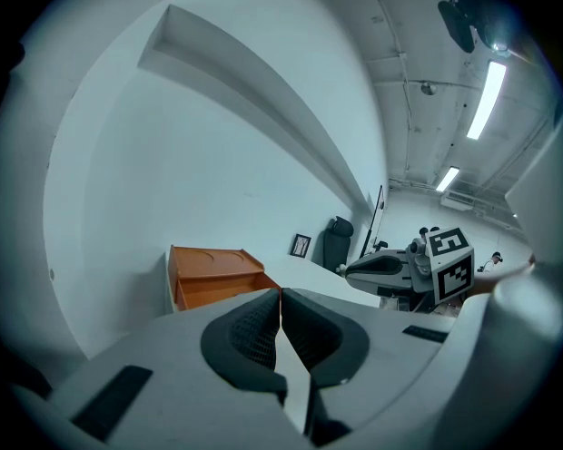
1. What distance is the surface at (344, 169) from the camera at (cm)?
About 130.4 cm from the camera.
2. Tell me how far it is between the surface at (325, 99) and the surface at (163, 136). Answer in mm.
I'd say 1050 mm.
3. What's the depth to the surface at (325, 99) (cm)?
That's 76.4 cm.
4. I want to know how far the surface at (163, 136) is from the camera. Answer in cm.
41.6 cm, roughly.
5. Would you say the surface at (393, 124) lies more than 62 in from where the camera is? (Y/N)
Y.
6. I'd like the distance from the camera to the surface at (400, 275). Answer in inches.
About 6.2 in from the camera.
